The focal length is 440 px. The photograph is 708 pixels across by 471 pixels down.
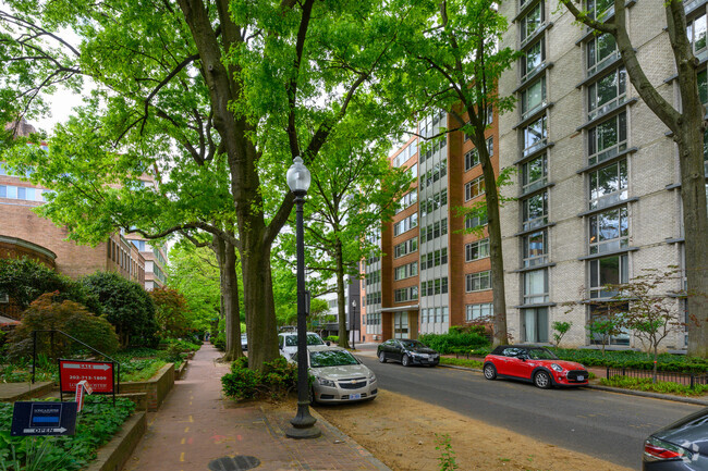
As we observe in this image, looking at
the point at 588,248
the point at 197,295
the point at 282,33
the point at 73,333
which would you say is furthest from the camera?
the point at 197,295

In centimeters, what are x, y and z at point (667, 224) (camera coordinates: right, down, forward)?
(1374, -48, 1934)

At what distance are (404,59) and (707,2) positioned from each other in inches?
513

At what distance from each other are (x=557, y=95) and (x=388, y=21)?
18988 millimetres

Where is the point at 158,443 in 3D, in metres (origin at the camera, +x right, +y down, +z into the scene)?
(-3.15, 3.35, 7.10)

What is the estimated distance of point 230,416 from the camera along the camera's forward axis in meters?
9.14

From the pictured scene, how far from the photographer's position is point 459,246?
38812 millimetres

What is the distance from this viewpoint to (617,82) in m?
22.5

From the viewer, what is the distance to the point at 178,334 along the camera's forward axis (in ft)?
114

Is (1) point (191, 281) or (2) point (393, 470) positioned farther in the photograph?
(1) point (191, 281)

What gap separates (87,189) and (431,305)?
31103mm

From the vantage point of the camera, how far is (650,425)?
8883 millimetres

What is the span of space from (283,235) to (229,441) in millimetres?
24035

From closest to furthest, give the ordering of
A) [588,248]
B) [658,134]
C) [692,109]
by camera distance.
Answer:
[692,109], [658,134], [588,248]

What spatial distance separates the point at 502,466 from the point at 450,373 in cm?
1334

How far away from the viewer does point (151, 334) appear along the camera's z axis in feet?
78.3

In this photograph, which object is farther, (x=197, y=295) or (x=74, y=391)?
(x=197, y=295)

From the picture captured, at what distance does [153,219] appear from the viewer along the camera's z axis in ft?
58.1

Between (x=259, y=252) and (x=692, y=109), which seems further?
(x=692, y=109)

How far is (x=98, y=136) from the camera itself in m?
17.5

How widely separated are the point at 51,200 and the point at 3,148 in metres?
4.71

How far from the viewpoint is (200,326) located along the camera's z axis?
49.5m

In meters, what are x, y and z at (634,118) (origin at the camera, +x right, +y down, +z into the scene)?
(13.45, -5.64, 21.16)
